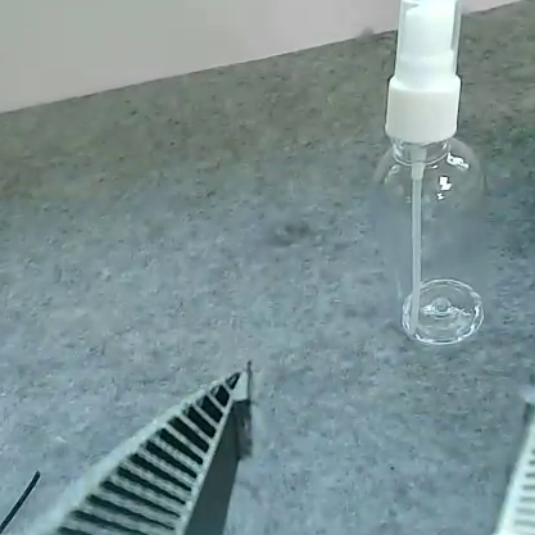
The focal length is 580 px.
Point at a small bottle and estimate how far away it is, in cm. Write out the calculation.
Location: (429, 182)
Opposite edges: (378, 168), (480, 166)
Size in pixels = sqrt((480 - 378)^2 + (168 - 166)^2) = 102 px
Actual size ≈ 3.6 cm
Distance = focal length * actual size / size in pixels = 580 * 3.6 / 102 = 20.5 cm
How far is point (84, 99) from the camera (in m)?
0.505
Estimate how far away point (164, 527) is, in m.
0.089
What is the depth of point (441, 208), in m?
0.204
